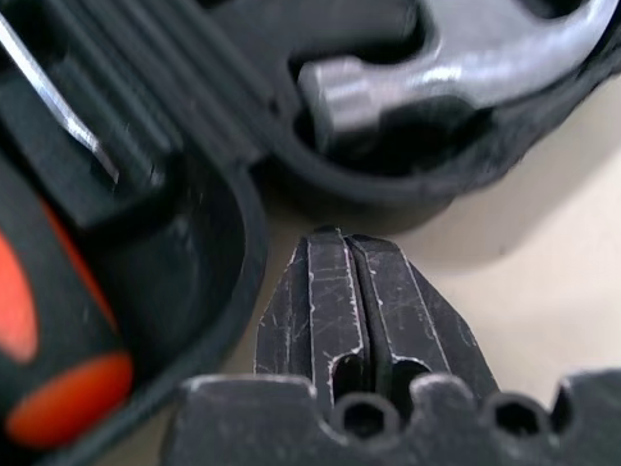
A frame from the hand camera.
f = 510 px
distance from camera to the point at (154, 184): 10.5 centimetres.
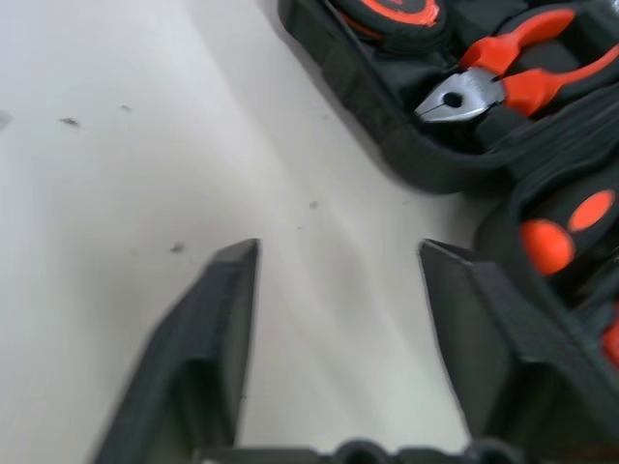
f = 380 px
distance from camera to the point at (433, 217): 15.4 centimetres.
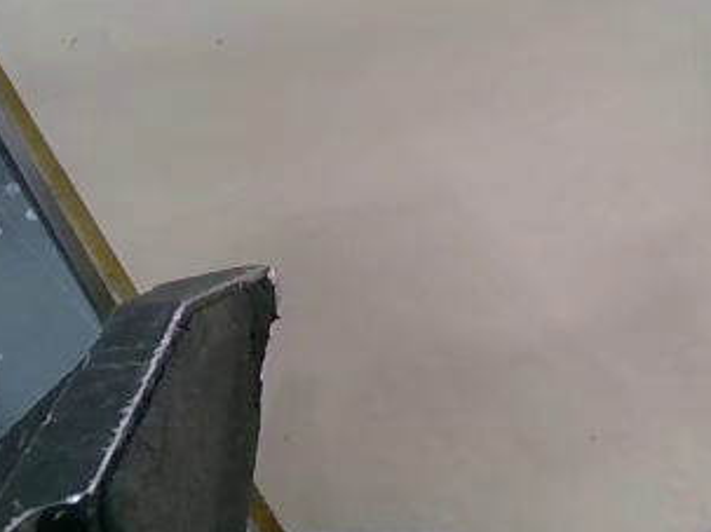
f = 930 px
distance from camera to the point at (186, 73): 15.7 centimetres.
